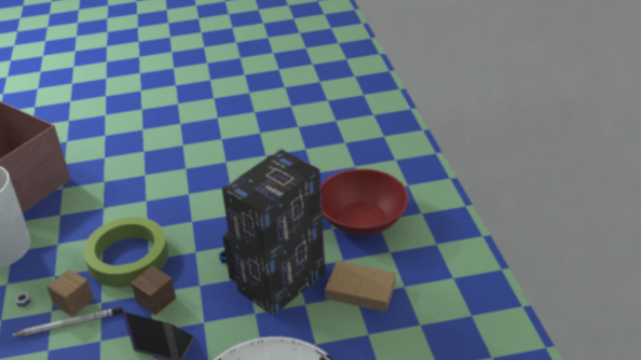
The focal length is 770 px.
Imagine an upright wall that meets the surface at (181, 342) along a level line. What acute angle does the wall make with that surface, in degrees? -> 0
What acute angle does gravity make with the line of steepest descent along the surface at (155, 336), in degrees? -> 0
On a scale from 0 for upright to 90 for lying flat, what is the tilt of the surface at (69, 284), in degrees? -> 90
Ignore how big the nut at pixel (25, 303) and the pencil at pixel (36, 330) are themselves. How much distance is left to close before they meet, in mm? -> 40
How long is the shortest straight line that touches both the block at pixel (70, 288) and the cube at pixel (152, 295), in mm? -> 53
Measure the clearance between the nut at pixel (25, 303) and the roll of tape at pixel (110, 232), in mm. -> 76
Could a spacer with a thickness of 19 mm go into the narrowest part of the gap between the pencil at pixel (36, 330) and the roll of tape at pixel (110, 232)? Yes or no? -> yes
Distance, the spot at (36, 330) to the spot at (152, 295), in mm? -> 142
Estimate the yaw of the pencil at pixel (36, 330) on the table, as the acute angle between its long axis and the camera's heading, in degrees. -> 75
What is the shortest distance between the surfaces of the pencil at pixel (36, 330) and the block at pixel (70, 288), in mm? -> 5
